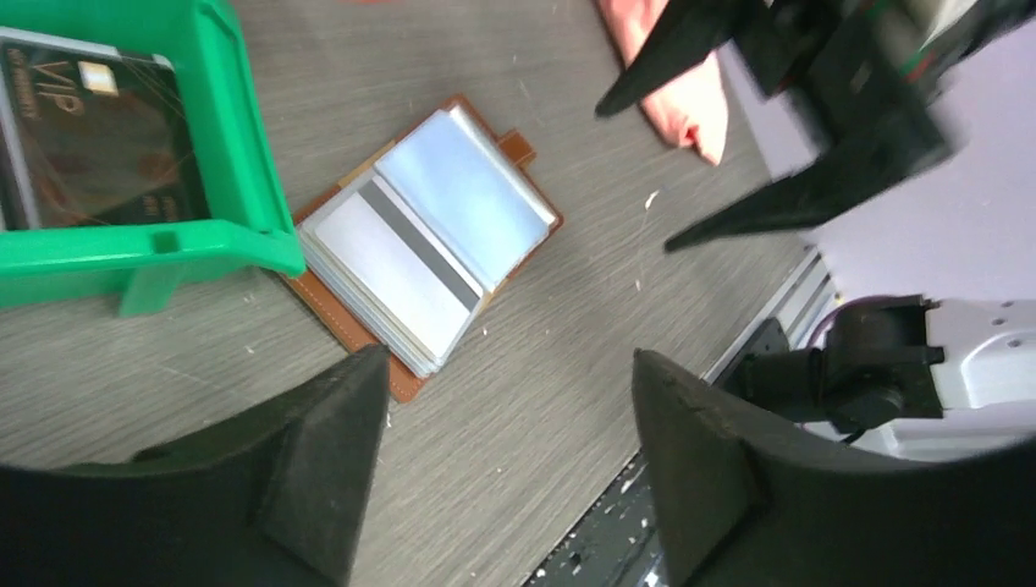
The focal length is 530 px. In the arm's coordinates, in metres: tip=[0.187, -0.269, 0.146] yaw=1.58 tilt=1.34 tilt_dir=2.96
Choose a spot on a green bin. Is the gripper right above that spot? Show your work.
Green bin: pixel (257, 159)
Going straight down, the gripper lands at: (334, 421)
Offset right in the picture ≈ -0.061 m
Offset up in the picture ≈ 0.093 m
Picture right, in the arm's axes = (cos(yaw), sin(yaw)) = (cos(1.58), sin(1.58)) = (-0.009, 1.000)
Picture up, in the arm's axes = (-sin(yaw), cos(yaw)) = (-1.000, -0.009)
Move = offset right × picture right + offset up × picture up = -0.061 × (-0.009, 1.000) + 0.093 × (-1.000, -0.009) = (-0.092, -0.062) m
Target = tip + move = (0.187, -0.269) + (-0.092, -0.062) = (0.095, -0.331) m
Length of the move = √((-0.092)² + (-0.062)²) = 0.111 m
Lined up (within 0.02 m)? 0.111 ≥ 0.02, so no
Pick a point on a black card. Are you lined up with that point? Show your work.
Black card: pixel (92, 135)
Going straight down, the gripper lands at: (334, 421)
Offset right in the picture ≈ -0.113 m
Offset up in the picture ≈ 0.086 m
Picture right, in the arm's axes = (cos(yaw), sin(yaw)) = (cos(1.58), sin(1.58)) = (-0.009, 1.000)
Picture up, in the arm's axes = (-sin(yaw), cos(yaw)) = (-1.000, -0.009)
Move = offset right × picture right + offset up × picture up = -0.113 × (-0.009, 1.000) + 0.086 × (-1.000, -0.009) = (-0.085, -0.114) m
Target = tip + move = (0.187, -0.269) + (-0.085, -0.114) = (0.102, -0.383) m
Length of the move = √((-0.085)² + (-0.114)²) = 0.142 m
Lined up (within 0.02 m)? 0.142 ≥ 0.02, so no
